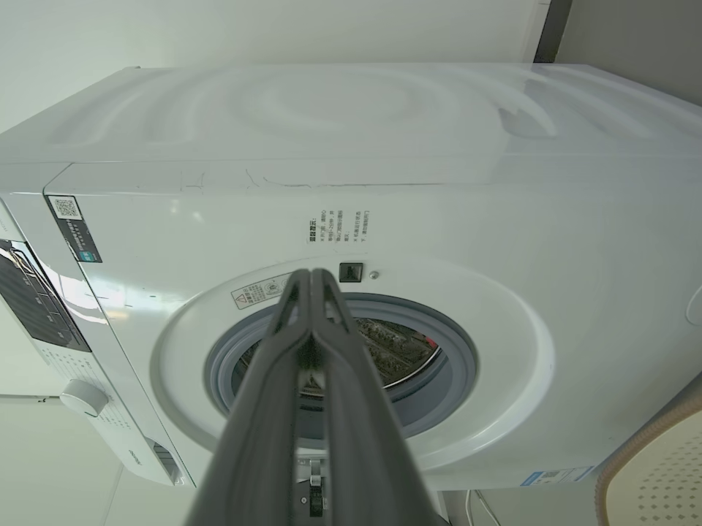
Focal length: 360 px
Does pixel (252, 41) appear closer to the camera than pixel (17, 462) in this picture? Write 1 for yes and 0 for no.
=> 1
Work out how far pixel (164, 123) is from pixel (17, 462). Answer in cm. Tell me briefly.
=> Close to 138.9 cm.
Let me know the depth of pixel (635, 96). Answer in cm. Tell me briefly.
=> Roughly 53.4 cm from the viewpoint.
